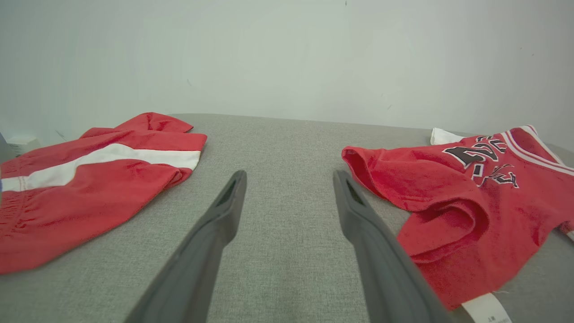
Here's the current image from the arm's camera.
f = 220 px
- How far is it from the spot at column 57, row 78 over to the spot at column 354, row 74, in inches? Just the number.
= 31.3
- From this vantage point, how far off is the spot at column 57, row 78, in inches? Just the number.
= 22.2
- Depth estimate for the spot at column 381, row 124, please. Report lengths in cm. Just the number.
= 63.3
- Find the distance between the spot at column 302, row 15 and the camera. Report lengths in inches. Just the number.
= 20.0
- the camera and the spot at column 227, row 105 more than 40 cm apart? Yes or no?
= Yes
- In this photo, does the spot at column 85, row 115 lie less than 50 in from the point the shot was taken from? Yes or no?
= Yes
